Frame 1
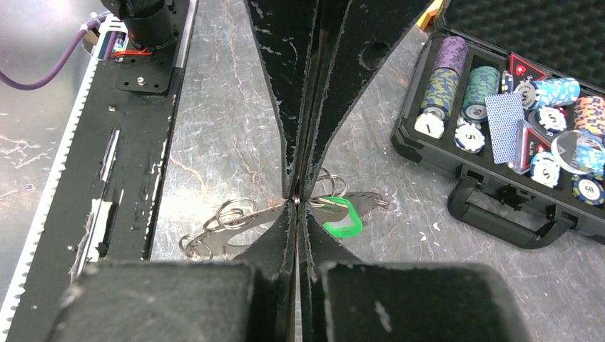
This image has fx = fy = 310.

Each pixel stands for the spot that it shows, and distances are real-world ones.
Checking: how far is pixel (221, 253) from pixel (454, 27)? 46.0 centimeters
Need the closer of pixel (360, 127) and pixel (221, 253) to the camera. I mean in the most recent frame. pixel (221, 253)
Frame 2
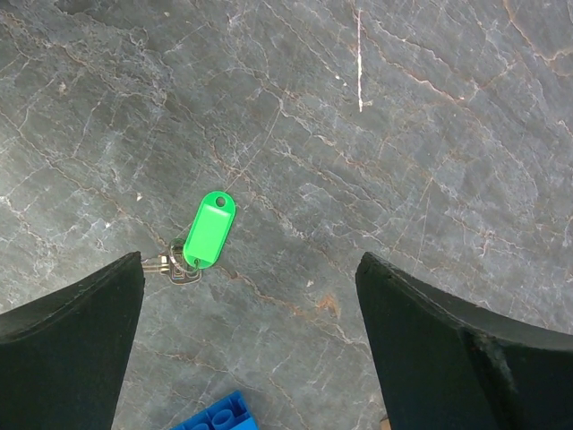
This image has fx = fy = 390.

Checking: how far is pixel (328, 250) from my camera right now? 26.4 centimeters
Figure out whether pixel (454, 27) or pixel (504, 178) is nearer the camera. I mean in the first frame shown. pixel (504, 178)
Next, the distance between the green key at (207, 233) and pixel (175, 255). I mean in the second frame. 2.3 centimeters
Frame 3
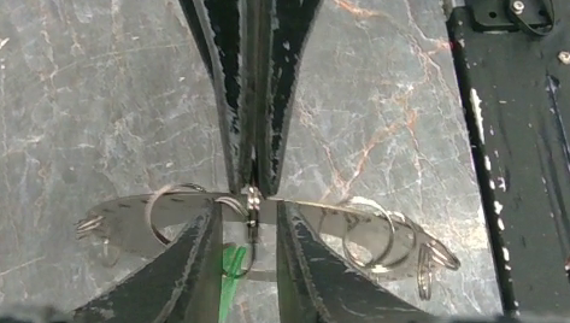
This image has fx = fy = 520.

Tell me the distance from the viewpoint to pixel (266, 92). 11.3 centimeters
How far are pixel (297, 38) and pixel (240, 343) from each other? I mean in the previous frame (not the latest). 20.0 centimeters
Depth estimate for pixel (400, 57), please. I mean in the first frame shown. 50.1 centimeters
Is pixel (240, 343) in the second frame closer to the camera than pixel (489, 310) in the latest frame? yes
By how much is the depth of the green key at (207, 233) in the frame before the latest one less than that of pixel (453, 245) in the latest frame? 13.8 centimeters
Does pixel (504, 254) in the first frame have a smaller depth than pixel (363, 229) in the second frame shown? no
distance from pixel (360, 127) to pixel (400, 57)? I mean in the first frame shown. 15.6 centimeters
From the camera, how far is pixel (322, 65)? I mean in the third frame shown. 41.8 centimeters
